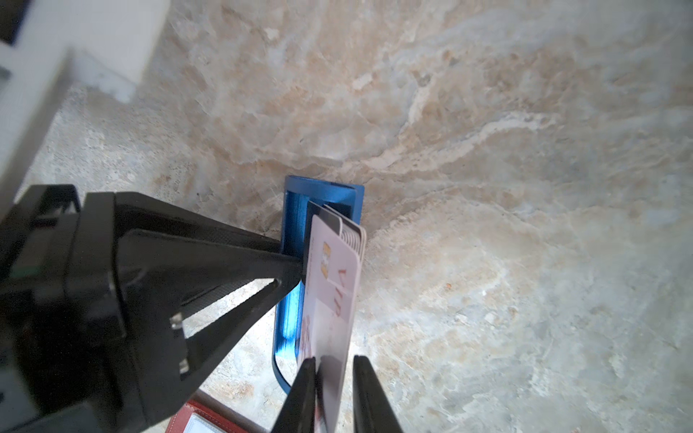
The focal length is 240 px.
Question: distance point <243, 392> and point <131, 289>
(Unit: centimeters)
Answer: 15.4 cm

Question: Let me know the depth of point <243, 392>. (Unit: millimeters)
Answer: 186 mm

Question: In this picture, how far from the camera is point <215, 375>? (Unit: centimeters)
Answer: 18.6 cm

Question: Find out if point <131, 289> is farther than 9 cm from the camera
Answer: no

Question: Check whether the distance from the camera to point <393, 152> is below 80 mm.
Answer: no

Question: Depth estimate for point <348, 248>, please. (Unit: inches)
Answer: 3.1 in

